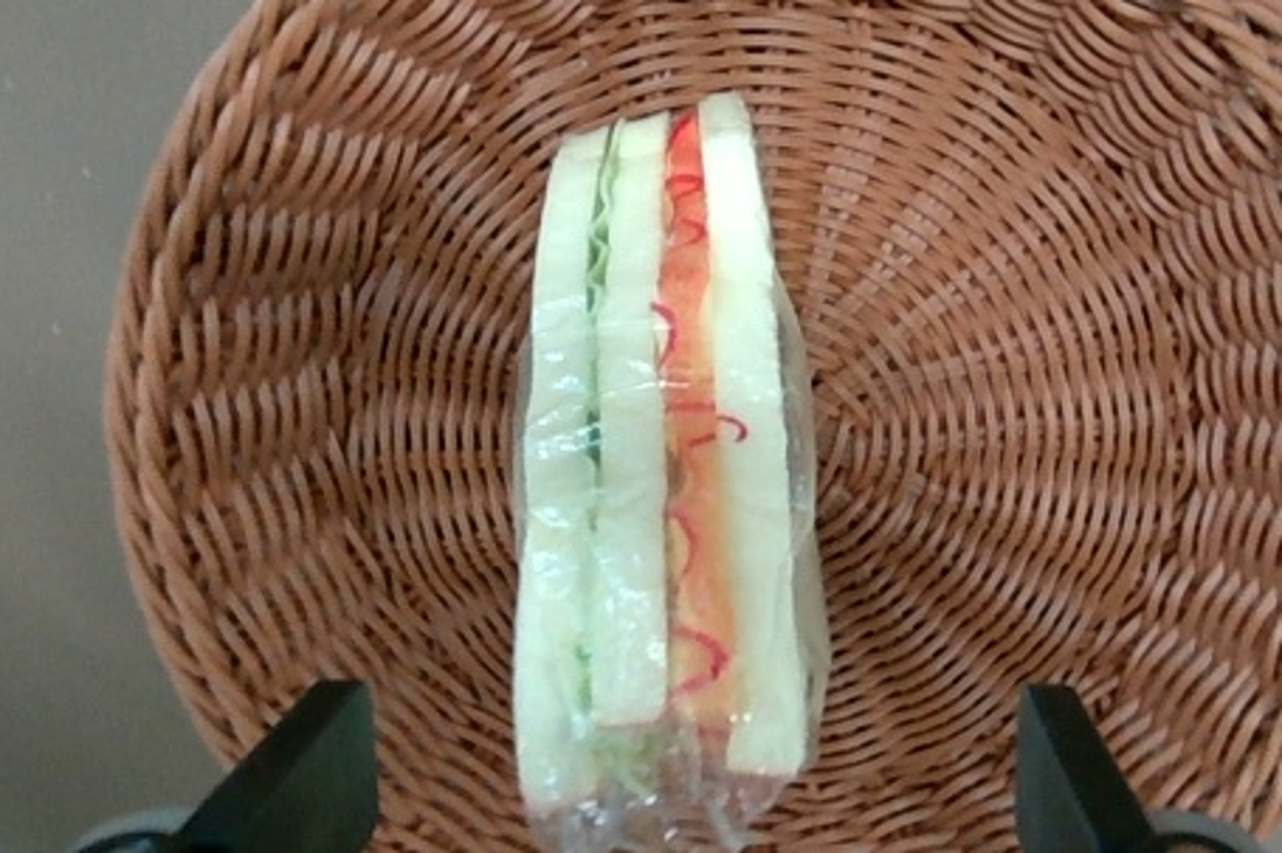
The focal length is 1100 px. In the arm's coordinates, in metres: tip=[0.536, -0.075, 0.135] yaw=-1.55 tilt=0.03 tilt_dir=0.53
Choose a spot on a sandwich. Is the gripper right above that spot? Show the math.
Sandwich: pixel (663, 522)
Going straight down, the gripper lands at: (713, 655)
Gap right in the image ≈ -0.010 m
Gap up in the image ≈ 0.019 m
Image right, in the arm's axes = (cos(yaw), sin(yaw)) = (cos(-1.55), sin(-1.55)) = (0.021, -1.000)
Image up, in the arm's axes = (-sin(yaw), cos(yaw)) = (1.000, 0.021)
Move = gap right * image right + gap up * image up = -0.010 * (0.021, -1.000) + 0.019 * (1.000, 0.021) = (0.019, 0.010) m
Goal = tip + move = (0.536, -0.075) + (0.019, 0.010) = (0.555, -0.065) m
Distance to move = sqrt(0.019^2 + 0.010^2) = 0.021 m
Lined up (within 0.02 m)? 0.021 >= 0.02, so no
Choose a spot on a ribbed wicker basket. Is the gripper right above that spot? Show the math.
Ribbed wicker basket: pixel (1145, 311)
Going straight down, the gripper lands at: (713, 655)
Gap right in the image ≈ 0.103 m
Gap up in the image ≈ 0.046 m
Image right, in the arm's axes = (cos(yaw), sin(yaw)) = (cos(-1.55), sin(-1.55)) = (0.021, -1.000)
Image up, in the arm's axes = (-sin(yaw), cos(yaw)) = (1.000, 0.021)
Move = gap right * image right + gap up * image up = 0.103 * (0.021, -1.000) + 0.046 * (1.000, 0.021) = (0.048, -0.102) m
Goal = tip + move = (0.536, -0.075) + (0.048, -0.102) = (0.584, -0.177) m
Distance to move = sqrt(0.048^2 + (-0.102)^2) = 0.113 m
Lined up (within 0.02 m)? 0.113 >= 0.02, so no
